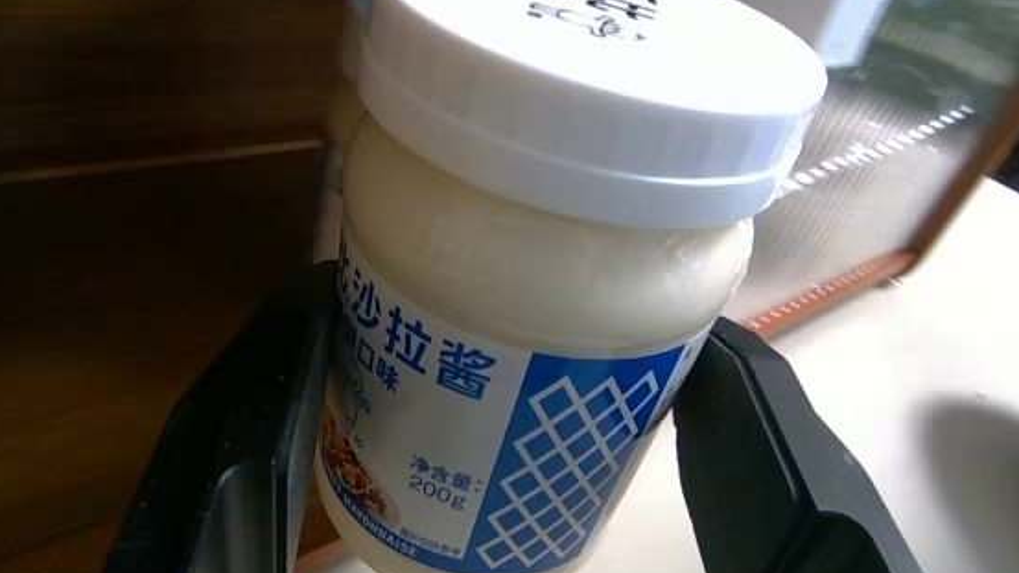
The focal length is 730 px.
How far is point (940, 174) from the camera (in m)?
0.339
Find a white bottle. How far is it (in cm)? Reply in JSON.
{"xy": [590, 122], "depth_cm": 6.1}
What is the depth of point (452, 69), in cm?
6.4
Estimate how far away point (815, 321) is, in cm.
32.1
